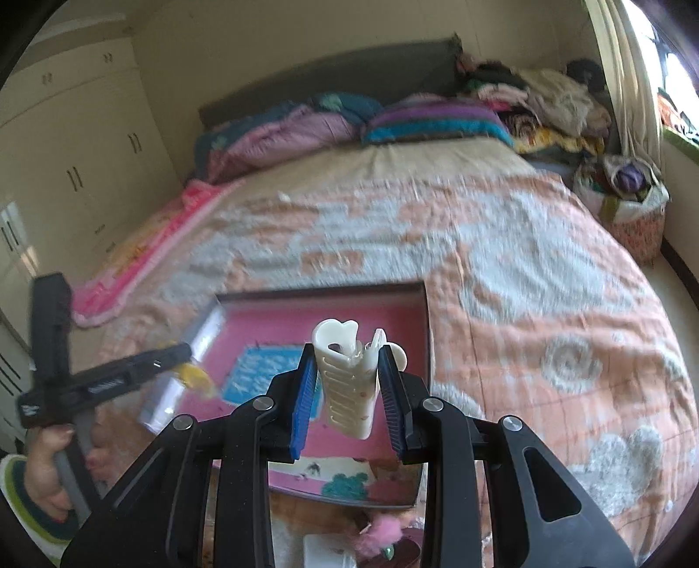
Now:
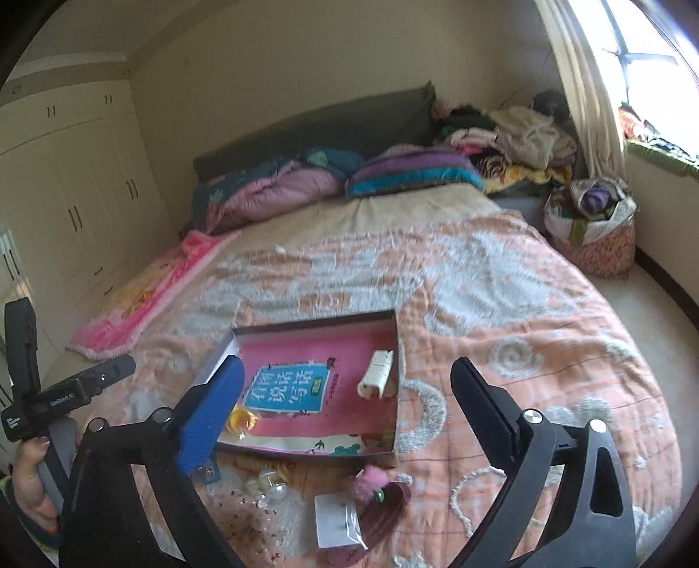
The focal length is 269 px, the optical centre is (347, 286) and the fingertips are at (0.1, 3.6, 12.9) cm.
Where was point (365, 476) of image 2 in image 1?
[373, 532]
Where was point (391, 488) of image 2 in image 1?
[405, 544]
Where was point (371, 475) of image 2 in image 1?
[380, 531]
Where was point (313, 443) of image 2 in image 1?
[304, 465]
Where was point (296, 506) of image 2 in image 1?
[281, 539]
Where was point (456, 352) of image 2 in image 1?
[503, 348]
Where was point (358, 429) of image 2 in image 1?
[367, 451]
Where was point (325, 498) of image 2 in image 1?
[317, 539]
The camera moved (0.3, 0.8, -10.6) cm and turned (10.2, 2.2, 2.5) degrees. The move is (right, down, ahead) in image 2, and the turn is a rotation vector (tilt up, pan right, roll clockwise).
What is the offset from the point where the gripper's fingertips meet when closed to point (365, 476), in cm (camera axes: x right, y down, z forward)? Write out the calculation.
Match in image 1: (373, 532)
Lens distortion: too large to triangulate
Depth ≈ 19.5 cm
Right of the camera ≈ 1.7 cm
Down from the camera ≈ 16.9 cm
From the fingertips = (right, down, depth) - fingertips = (1.7, 16.9, 19.5) - (0.1, 3.6, 12.9) = (1.6, 13.3, 6.6) cm
Between the fingers? no
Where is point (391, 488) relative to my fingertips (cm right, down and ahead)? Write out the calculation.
Match in image 1: (405, 544)
Lens distortion: too large to triangulate
Depth ≈ 18.8 cm
Right of the camera ≈ 4.0 cm
Down from the camera ≈ 18.1 cm
From the fingertips = (right, down, depth) - fingertips = (4.0, 18.1, 18.8) - (0.1, 3.6, 12.9) = (3.9, 14.5, 5.9) cm
Between the fingers? no
